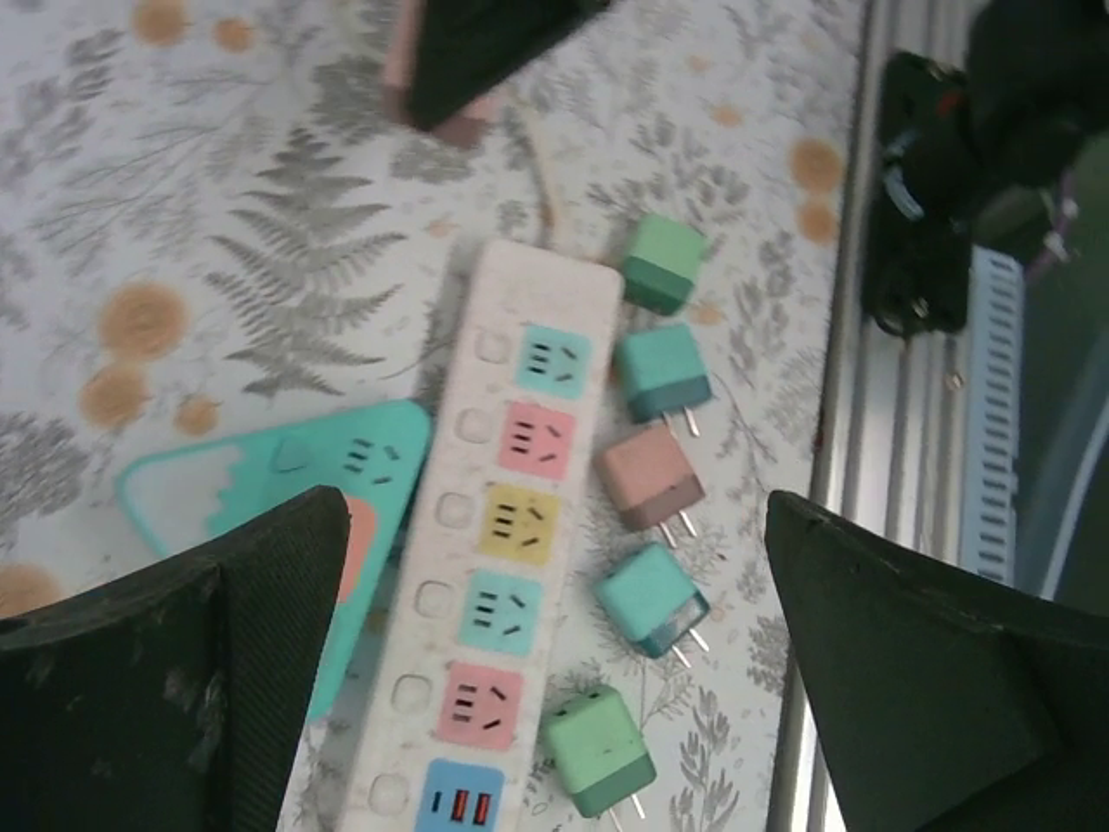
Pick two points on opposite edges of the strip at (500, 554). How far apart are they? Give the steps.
Real size ≈ 7.8 cm
Opposite edges: (407, 532), (567, 571)
Apparent size = √((567 - 407)² + (571 - 532)²) = 165 px
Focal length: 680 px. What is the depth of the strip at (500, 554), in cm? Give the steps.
Distance from the camera = focal length × real size / apparent size = 680 × 7.8 / 165 = 32.1 cm
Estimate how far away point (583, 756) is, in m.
0.314
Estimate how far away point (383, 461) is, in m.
0.318
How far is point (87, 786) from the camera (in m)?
0.070
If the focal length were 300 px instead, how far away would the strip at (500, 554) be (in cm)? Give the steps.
Distance from the camera = focal length × real size / apparent size = 300 × 7.8 / 165 = 14.2 cm
